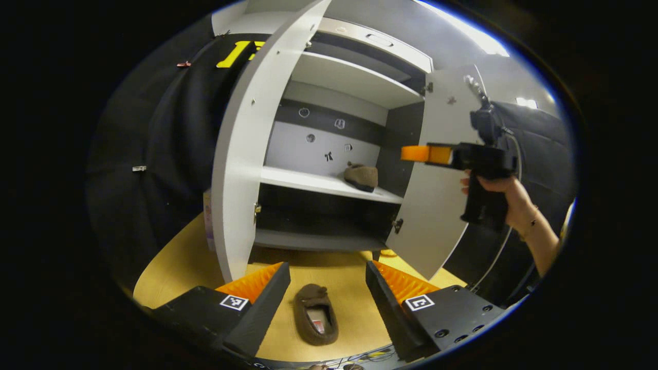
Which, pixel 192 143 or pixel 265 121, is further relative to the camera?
pixel 192 143

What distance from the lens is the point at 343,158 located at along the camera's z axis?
69.6 centimetres

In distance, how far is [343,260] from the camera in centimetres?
58.8

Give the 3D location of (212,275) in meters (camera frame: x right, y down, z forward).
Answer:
(-0.331, 0.287, 0.319)

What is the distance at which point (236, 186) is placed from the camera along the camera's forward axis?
19.5 cm

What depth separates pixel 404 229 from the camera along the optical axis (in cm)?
47.4

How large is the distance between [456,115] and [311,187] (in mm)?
475

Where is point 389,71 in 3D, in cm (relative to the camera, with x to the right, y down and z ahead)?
(27.2, -57.7, 50.5)

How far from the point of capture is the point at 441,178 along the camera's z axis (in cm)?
36.9

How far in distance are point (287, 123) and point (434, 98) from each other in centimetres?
56.6

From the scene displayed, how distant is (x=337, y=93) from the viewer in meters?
0.605

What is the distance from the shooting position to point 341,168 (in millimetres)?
707

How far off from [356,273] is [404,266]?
243mm

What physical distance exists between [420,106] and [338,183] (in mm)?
457

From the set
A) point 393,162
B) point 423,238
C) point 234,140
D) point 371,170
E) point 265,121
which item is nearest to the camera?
point 234,140

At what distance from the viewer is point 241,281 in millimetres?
94

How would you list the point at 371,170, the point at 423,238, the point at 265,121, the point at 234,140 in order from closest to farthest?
the point at 234,140, the point at 265,121, the point at 423,238, the point at 371,170

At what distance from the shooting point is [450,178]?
0.342m

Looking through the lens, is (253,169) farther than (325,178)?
No

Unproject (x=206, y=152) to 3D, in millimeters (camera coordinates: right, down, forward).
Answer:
(-579, -190, 611)

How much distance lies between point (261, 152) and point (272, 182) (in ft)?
0.291

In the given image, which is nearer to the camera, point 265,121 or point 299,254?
point 265,121

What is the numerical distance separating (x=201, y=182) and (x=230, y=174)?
0.700 m
